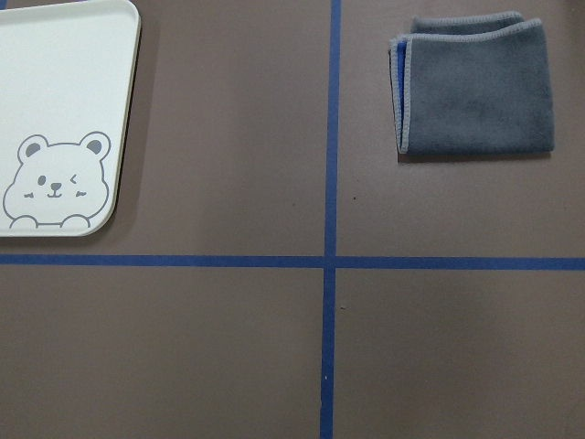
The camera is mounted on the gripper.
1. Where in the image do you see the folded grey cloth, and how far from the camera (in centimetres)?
(475, 88), 37 cm
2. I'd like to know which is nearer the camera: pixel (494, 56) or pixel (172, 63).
Pixel (494, 56)
